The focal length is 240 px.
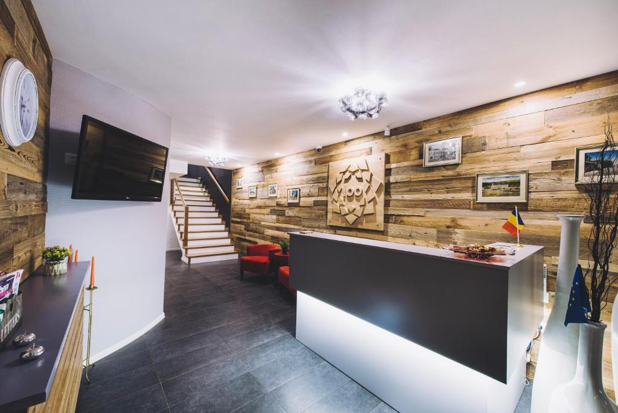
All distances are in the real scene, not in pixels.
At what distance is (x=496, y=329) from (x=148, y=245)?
363cm

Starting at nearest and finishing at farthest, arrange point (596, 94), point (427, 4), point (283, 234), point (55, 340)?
point (55, 340)
point (427, 4)
point (596, 94)
point (283, 234)

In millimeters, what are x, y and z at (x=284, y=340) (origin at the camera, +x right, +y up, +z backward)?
(-296, -1624, -2941)

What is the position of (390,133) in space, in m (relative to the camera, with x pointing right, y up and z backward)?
(1.30, 1.16, -3.87)

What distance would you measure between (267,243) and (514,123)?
553 cm

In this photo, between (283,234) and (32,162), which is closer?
(32,162)

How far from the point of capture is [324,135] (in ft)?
14.5

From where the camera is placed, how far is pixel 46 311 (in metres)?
1.28

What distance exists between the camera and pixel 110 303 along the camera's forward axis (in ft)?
8.82

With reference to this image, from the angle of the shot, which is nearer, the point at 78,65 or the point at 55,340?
the point at 55,340

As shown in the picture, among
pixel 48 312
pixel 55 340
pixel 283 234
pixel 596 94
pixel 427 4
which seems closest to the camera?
pixel 55 340

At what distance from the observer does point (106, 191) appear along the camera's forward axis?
2.40 metres

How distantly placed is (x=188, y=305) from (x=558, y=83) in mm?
5405

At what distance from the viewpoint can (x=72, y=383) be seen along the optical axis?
154 centimetres

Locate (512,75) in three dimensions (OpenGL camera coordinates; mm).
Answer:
(1940, 1242, -2312)

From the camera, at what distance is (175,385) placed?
2.18 meters

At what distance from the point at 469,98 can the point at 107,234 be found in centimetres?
433

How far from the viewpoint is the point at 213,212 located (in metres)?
8.92

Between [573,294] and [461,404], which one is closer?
[573,294]

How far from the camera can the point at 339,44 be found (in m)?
1.96

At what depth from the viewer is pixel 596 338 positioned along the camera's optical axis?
101cm

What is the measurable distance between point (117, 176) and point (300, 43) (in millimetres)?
2209

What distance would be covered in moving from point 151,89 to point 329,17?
7.39ft
